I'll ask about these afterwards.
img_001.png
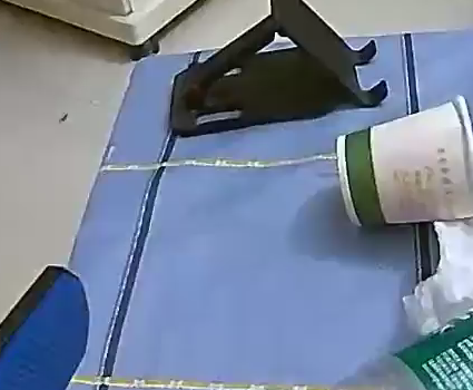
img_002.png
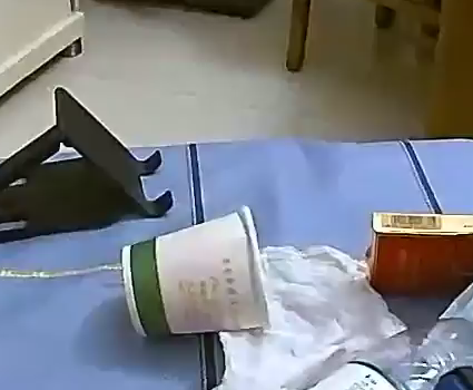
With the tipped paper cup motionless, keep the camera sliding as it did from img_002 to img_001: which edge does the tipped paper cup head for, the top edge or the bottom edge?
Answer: the top edge
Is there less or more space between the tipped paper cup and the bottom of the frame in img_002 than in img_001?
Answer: less
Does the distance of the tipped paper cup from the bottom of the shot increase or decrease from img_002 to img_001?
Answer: increase
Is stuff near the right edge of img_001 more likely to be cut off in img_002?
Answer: no
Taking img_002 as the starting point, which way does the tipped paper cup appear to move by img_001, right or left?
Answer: right
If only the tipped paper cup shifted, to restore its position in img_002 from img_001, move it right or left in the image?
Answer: left
